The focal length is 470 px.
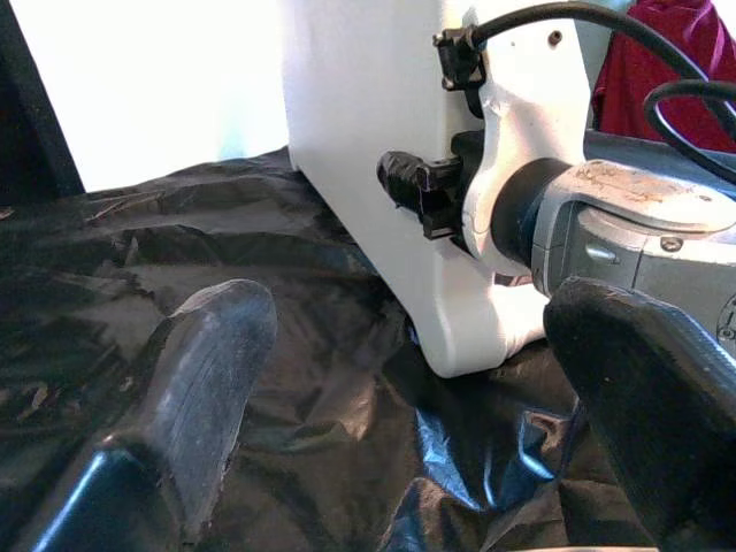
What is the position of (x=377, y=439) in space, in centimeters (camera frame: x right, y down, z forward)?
(0.2, 9.2, 25.9)

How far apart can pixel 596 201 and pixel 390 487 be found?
0.164 metres

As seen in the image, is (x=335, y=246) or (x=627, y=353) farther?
(x=335, y=246)

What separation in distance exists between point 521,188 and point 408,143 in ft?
0.322

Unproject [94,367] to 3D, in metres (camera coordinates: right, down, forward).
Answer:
(-0.199, 0.067, 0.328)

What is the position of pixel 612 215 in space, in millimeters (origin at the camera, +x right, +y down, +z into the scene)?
(83, -20, 163)

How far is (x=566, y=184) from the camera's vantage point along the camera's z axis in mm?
182

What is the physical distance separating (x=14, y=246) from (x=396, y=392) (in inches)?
17.99

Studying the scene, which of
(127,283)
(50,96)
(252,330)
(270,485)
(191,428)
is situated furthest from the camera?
(50,96)

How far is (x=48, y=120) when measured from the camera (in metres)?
0.677

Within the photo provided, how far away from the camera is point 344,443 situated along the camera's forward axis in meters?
0.257

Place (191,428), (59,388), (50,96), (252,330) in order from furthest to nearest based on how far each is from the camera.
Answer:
(50,96) > (59,388) > (252,330) > (191,428)

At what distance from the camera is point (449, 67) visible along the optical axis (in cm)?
20.3

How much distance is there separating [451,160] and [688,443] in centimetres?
18.9

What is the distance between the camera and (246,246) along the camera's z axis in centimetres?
47.3

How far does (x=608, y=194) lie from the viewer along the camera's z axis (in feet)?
0.541

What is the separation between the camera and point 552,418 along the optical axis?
0.275 metres

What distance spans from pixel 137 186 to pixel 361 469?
1.902 feet

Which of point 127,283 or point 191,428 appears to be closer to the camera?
point 191,428

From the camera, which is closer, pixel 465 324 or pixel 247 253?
pixel 465 324

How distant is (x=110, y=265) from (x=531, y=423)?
39.6cm

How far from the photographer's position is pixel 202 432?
70mm

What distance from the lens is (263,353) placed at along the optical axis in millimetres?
98
